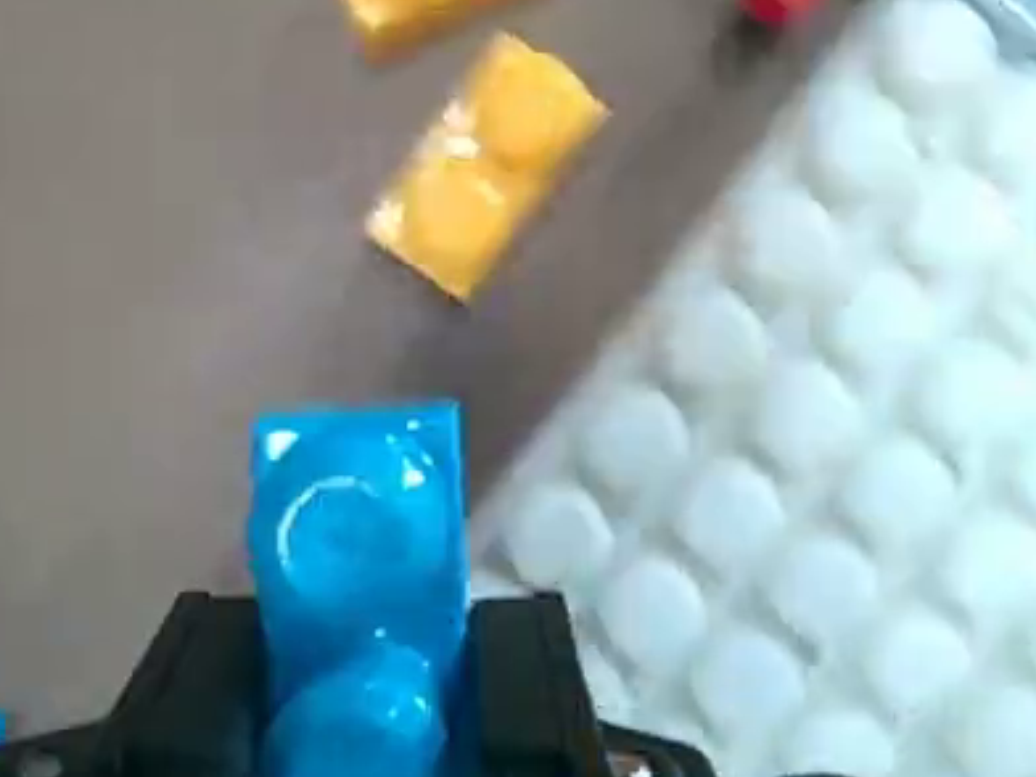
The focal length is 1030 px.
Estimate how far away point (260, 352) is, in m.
0.298
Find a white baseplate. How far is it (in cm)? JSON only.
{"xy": [899, 503], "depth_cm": 26.1}
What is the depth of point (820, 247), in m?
0.259
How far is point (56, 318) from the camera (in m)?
0.298
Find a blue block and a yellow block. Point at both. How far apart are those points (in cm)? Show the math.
Blue block: pixel (355, 529), depth ≈ 12.2 cm
Yellow block: pixel (495, 149), depth ≈ 24.5 cm
Offset across the image ≈ 7.0 cm
Depth offset = 24.5 - 12.2 = 12.3 cm
Total distance = √(offset across the image² + depth offset²) = √(7.0² + 12.3²) = 14.2 cm
